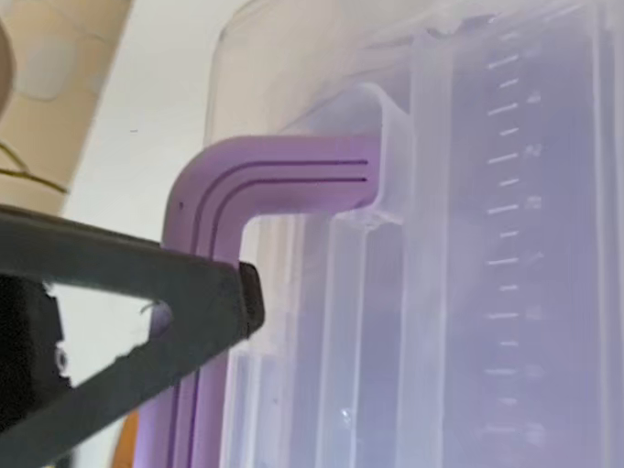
point column 148, row 79 camera range = 53.4 centimetres
measured depth of point column 312, row 192 = 17.2 centimetres
measured distance point column 173, row 26 to point column 123, row 255 = 42.8 centimetres
camera range to point column 123, row 255 = 13.2 centimetres
point column 65, row 103 z distance from camera = 65.1 centimetres
depth at point column 279, row 146 = 16.9 centimetres
